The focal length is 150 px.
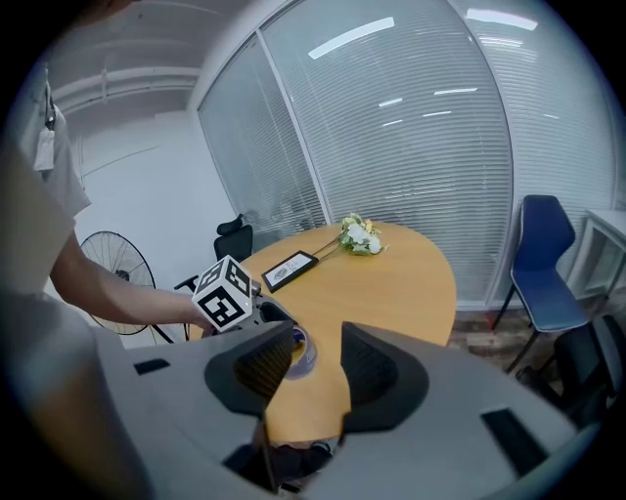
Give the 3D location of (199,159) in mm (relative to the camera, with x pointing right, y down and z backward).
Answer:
(-1226, -945, -1175)

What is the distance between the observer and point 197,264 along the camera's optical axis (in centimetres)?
127.2

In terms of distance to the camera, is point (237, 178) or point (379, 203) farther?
point (237, 178)

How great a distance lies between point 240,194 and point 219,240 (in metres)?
0.512

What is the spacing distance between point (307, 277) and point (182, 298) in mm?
352

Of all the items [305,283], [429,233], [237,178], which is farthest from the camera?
[237,178]

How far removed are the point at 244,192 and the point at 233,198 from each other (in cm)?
22.7

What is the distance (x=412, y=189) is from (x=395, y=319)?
0.674 m

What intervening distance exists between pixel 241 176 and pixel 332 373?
4.910ft

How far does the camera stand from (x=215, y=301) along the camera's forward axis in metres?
0.167

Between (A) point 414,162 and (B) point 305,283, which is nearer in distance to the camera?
(B) point 305,283

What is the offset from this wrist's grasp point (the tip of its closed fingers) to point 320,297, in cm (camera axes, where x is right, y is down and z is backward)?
(2.0, 7.5, -27.2)

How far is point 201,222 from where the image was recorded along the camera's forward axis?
1279 mm

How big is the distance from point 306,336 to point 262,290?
0.313m

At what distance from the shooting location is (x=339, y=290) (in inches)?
14.94

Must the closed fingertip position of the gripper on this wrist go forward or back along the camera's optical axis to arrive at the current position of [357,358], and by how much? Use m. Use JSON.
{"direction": "back", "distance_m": 0.025}

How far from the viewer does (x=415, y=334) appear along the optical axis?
207 millimetres

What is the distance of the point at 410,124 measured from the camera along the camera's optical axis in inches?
19.16

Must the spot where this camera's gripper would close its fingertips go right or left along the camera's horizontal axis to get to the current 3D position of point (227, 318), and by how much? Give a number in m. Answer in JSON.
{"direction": "left", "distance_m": 0.114}

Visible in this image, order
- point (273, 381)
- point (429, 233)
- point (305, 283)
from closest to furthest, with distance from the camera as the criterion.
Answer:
point (273, 381), point (305, 283), point (429, 233)

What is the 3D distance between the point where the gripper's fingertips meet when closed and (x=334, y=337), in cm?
20.1

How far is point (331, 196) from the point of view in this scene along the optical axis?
89.1 centimetres

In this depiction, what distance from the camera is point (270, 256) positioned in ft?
2.553

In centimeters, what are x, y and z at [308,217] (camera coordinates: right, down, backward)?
(-5.0, -23.4, -106.4)

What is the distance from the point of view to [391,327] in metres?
0.238

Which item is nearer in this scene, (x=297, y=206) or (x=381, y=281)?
(x=381, y=281)

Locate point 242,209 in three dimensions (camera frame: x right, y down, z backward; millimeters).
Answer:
(-761, -413, -1415)
